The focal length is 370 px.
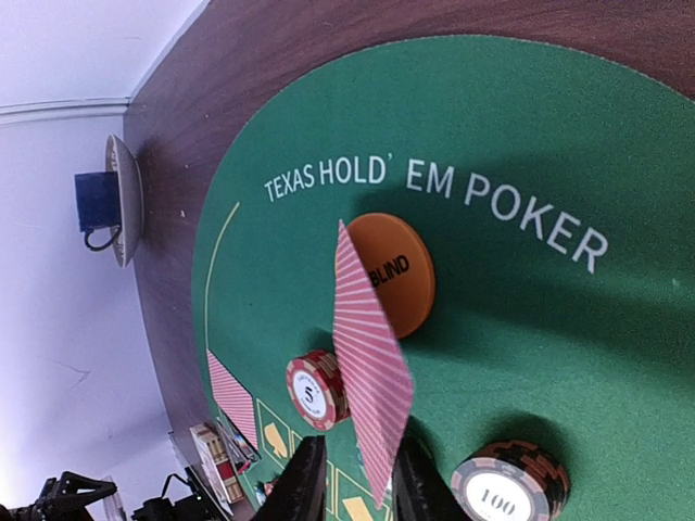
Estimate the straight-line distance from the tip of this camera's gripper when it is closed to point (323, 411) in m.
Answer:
0.08

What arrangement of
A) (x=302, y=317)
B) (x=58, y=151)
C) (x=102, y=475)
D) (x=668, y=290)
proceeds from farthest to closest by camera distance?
(x=102, y=475)
(x=58, y=151)
(x=302, y=317)
(x=668, y=290)

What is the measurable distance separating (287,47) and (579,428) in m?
0.21

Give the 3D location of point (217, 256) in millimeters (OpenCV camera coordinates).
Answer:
(-101, -1, 264)

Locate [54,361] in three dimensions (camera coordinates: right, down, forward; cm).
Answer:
(-59.1, 20.6, 54.4)

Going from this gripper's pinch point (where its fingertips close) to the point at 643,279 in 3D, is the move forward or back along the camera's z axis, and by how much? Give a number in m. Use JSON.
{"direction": "back", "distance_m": 0.018}

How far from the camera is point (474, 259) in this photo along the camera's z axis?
11.2 cm

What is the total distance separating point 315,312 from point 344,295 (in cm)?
3.8

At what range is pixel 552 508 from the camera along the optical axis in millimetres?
88

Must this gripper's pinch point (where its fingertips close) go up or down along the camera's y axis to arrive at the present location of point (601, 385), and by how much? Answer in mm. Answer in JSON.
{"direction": "up", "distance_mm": 18}

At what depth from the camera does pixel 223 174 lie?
23.5 cm

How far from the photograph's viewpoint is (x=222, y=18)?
21.9cm

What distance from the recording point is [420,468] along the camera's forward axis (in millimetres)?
74

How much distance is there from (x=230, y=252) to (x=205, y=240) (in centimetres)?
4.8

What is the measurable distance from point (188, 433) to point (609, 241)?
0.64 metres

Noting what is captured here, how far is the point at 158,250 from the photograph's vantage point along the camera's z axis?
16.75 inches

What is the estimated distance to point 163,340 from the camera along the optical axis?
50.3cm

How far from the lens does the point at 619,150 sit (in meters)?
0.07

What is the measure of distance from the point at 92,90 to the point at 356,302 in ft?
2.08

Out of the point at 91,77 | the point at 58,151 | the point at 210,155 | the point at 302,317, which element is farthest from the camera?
the point at 58,151

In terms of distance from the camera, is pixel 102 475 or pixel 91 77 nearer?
pixel 91 77

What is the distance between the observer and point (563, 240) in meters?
0.09

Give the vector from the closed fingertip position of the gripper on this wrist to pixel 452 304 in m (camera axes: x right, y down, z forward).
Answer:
(0.032, -0.039, 0.029)

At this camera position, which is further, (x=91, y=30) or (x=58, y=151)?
(x=58, y=151)

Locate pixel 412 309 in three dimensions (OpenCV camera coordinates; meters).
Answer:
(0.021, 0.019, 0.131)

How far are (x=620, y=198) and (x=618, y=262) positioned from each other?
0.02 meters
